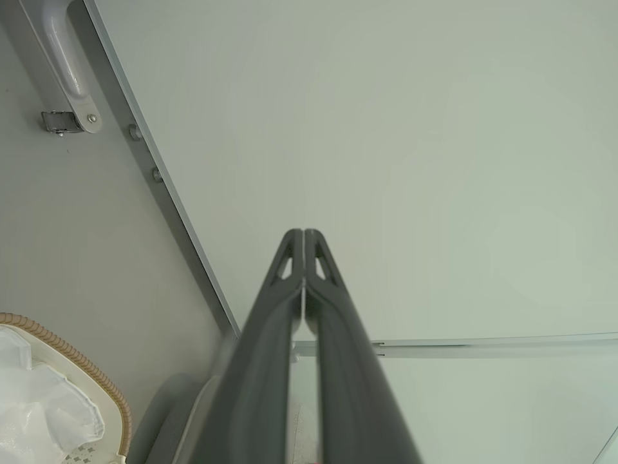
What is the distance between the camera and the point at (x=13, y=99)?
16.7 in
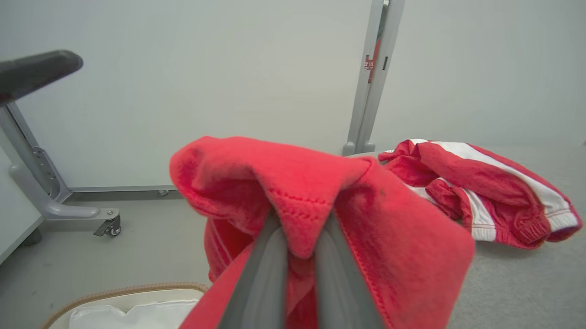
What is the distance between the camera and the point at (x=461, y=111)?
27.7 in
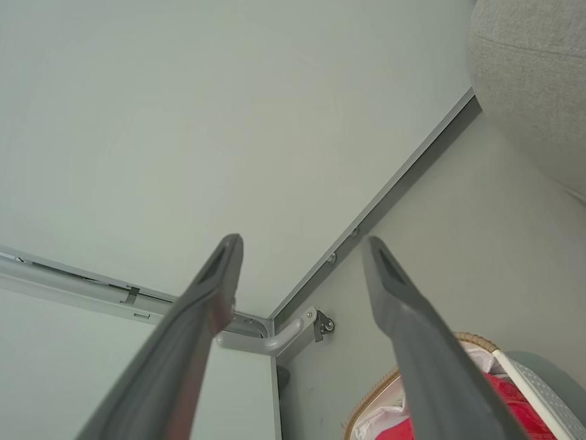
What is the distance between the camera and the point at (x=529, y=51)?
8.7 in
